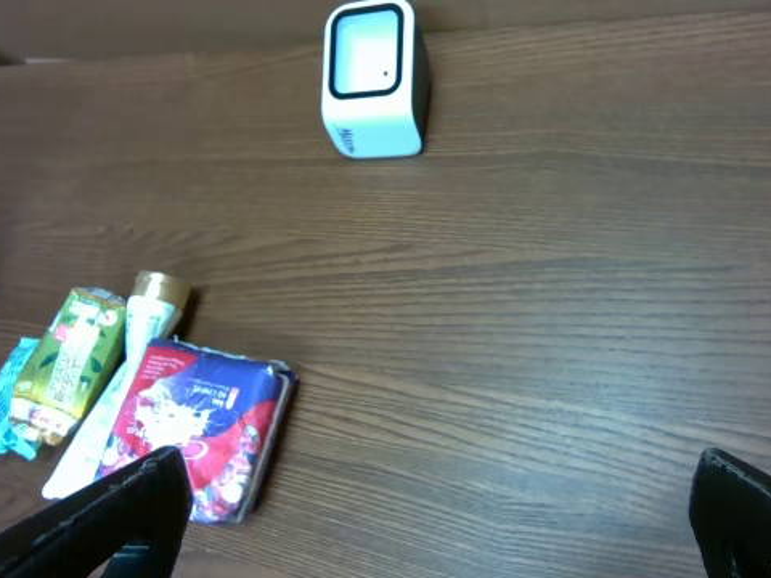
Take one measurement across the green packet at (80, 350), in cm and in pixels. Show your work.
True size ≈ 14.3 cm
Edge pixels: (26, 435), (115, 296)
Size in the image = sqrt((115 - 26)^2 + (435 - 296)^2) = 165 px
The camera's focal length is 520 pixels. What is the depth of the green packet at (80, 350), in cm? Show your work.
Distance = focal length * true size / size in the image = 520 * 14.3 / 165 = 45.1 cm
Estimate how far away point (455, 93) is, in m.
0.52
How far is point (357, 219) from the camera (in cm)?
49.9
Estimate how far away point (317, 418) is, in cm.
43.6
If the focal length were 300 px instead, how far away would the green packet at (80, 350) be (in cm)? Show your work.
Distance = focal length * true size / size in the image = 300 * 14.3 / 165 = 26.0 cm
